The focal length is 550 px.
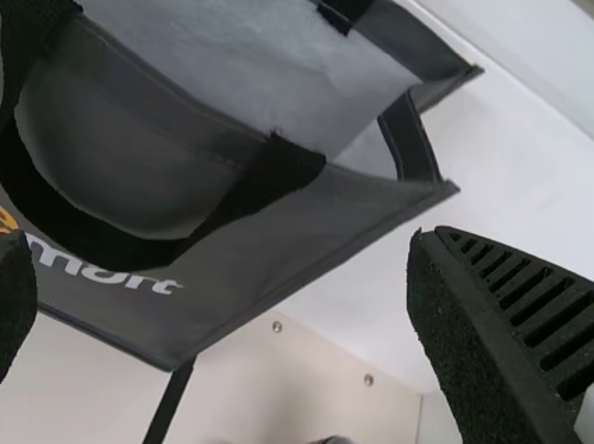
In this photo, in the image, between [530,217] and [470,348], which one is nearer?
[470,348]

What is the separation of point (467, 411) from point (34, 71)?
21.6 cm

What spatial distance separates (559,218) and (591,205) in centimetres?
2.6

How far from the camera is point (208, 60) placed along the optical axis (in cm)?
37.1

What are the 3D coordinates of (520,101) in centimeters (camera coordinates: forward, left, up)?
(38.4, -15.3, 8.3)

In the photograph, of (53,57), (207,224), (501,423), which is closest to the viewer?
(501,423)

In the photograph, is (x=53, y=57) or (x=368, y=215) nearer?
(x=53, y=57)

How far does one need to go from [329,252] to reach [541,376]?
0.25 metres

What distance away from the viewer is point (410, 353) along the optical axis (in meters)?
0.68

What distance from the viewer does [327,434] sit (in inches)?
25.10

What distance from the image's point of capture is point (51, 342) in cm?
51.6

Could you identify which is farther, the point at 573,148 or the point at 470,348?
the point at 573,148

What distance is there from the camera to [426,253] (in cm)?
10.7

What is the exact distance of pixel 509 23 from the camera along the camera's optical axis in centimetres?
50.8

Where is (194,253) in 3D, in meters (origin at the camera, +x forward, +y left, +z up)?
(0.341, 0.064, -0.019)

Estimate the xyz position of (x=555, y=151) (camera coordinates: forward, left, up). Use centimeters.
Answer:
(40.7, -18.6, 5.1)

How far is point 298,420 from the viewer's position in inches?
24.63

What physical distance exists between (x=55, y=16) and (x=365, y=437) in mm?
599

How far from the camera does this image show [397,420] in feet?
2.30

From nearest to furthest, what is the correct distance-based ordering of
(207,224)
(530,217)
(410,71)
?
(207,224) < (410,71) < (530,217)

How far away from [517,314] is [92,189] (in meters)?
0.24

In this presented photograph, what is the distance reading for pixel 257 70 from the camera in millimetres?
375

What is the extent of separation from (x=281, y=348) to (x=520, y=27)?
0.42 meters
